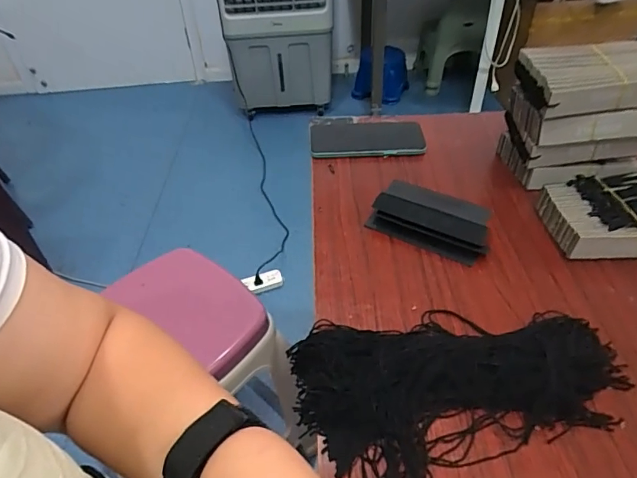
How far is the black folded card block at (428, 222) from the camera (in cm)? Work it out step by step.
Edges: (374, 200), (487, 241)
Real size ≈ 13.8 cm
Size in pixels = √((487 - 374)² + (241 - 200)²) = 120 px
Focal length ≈ 450 px
Distance from the camera = focal length × real size / size in pixels = 450 × 13.8 / 120 = 51.8 cm
